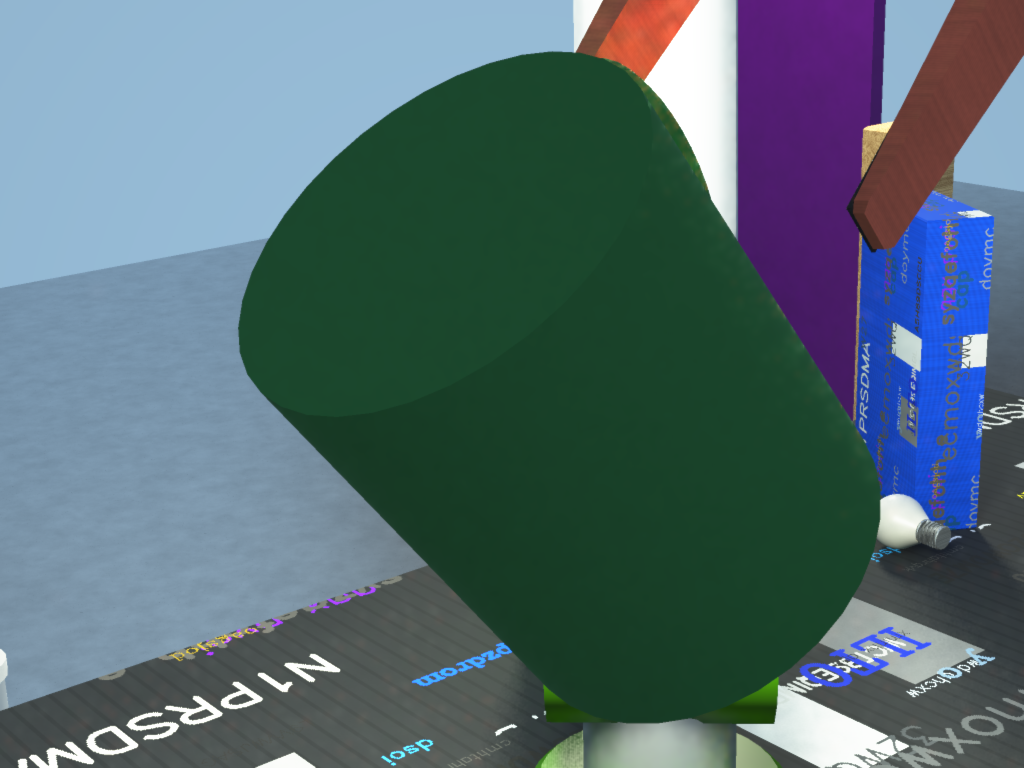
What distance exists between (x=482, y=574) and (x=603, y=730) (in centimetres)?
39.7

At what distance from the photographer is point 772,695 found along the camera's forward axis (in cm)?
61.9

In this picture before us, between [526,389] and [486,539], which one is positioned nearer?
[526,389]

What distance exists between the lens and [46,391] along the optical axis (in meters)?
4.284

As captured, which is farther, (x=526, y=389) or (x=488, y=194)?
(x=488, y=194)

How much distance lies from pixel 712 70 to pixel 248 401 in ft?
11.899

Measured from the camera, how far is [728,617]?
0.269m

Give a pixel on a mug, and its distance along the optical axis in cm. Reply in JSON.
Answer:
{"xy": [568, 387], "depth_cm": 23.4}

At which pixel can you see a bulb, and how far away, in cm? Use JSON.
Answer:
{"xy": [909, 525], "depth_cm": 94.8}

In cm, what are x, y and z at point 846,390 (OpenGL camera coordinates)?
(62.0, -1.2, -318.1)

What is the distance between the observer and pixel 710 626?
0.269 metres

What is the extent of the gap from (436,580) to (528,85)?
69.5cm

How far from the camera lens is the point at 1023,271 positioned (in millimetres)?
5160

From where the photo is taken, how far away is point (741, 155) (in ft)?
10.702

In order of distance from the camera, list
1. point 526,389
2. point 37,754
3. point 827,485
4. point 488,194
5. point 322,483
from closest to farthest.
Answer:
1. point 526,389
2. point 488,194
3. point 827,485
4. point 37,754
5. point 322,483

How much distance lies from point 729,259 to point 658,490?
3.6 centimetres

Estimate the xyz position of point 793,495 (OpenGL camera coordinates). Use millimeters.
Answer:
(44, -17, -267)

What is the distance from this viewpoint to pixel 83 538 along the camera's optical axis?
11.019 feet

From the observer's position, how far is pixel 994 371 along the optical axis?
422.1 cm
